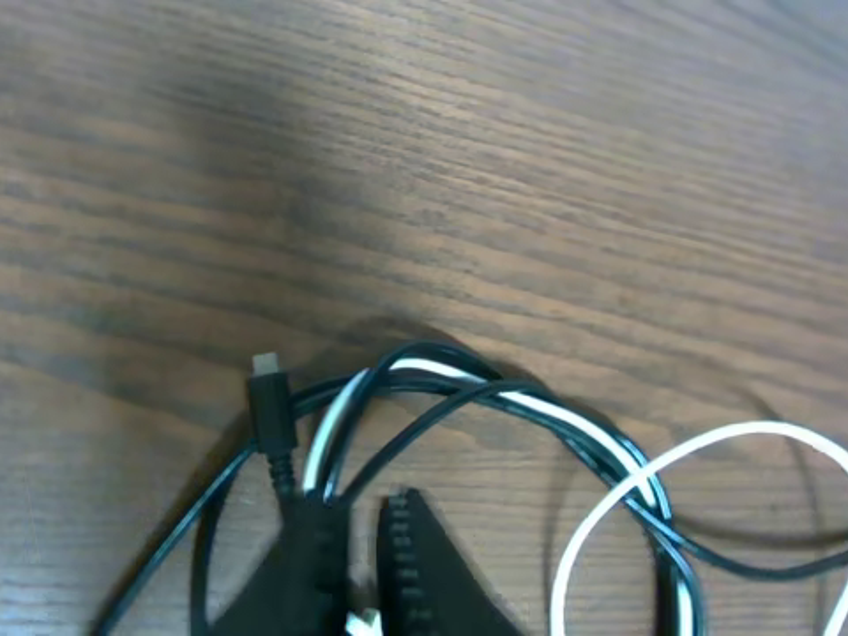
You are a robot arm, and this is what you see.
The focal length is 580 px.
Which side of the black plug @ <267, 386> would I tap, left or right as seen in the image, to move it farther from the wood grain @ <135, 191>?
left
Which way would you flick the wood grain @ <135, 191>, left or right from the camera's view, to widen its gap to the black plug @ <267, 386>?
left
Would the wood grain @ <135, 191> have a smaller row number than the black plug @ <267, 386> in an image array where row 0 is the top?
yes
